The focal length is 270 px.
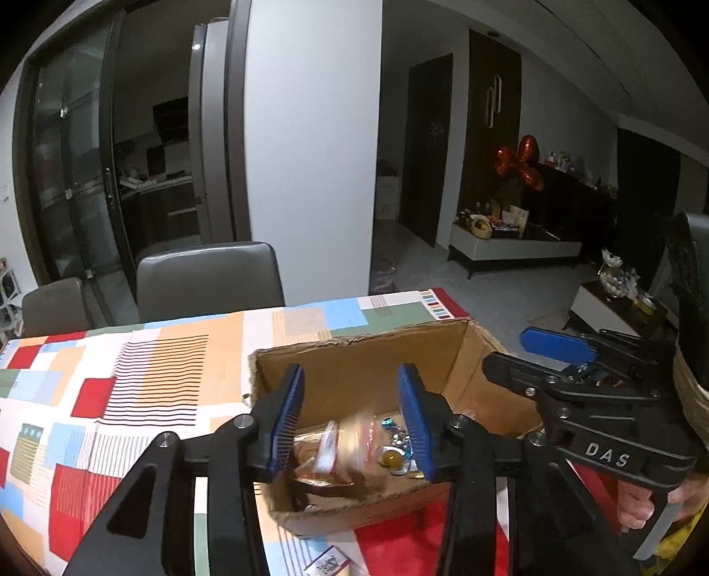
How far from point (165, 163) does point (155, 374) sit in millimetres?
3614

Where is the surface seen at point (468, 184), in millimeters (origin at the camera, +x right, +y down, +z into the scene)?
(1059, -1057, 2132)

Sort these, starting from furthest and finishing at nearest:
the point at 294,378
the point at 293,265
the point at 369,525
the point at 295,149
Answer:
the point at 293,265, the point at 295,149, the point at 369,525, the point at 294,378

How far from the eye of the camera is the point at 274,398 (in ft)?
0.32

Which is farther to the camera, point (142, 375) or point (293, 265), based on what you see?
point (293, 265)

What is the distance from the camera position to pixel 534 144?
1.87 m

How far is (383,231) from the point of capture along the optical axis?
3.13 meters

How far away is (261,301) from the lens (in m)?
0.59

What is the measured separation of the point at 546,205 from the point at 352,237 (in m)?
2.48

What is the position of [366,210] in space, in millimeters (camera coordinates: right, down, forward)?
(77, -449, 1292)

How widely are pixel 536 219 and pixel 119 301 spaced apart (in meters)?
3.90

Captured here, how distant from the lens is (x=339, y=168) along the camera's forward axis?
1140 millimetres

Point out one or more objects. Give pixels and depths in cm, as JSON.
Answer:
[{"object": "patterned tablecloth", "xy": [133, 354], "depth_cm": 39.9}]

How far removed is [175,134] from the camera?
2389mm

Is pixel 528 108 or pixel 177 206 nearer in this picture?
pixel 528 108

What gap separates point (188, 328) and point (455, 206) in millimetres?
2418

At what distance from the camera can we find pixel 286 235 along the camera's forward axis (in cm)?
125.5

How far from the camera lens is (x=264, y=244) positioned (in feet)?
1.90
